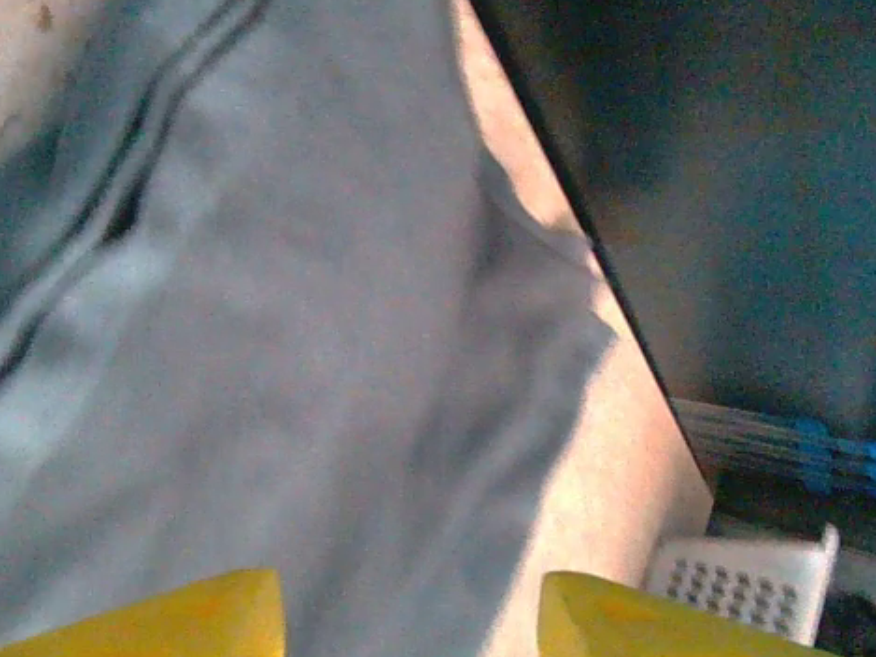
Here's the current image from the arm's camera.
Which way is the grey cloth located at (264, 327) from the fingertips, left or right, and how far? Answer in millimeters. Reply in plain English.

Taken left-right from the claw, the grey cloth located at (264, 327) is located 37 mm to the left.

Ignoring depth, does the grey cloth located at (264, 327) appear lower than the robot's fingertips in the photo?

No.

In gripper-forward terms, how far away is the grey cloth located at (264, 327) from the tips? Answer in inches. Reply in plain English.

Projected onto the approach axis, the distance from the fingertips to the grey cloth located at (264, 327) comes to 3.9 in.

